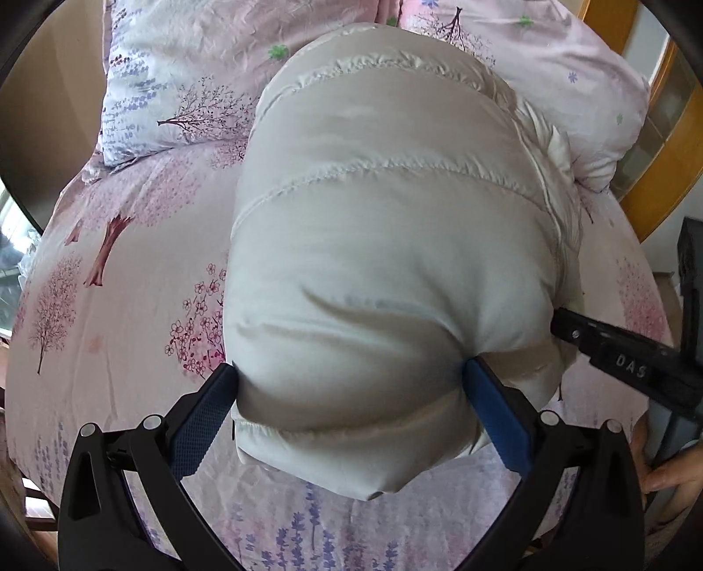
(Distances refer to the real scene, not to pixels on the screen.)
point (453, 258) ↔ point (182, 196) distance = 29.2 cm
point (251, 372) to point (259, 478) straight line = 11.6 cm
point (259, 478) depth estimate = 14.7 cm
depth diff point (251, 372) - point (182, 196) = -15.5 cm
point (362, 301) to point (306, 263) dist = 2.4 cm
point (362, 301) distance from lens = 9.2 cm
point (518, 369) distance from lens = 10.5 cm
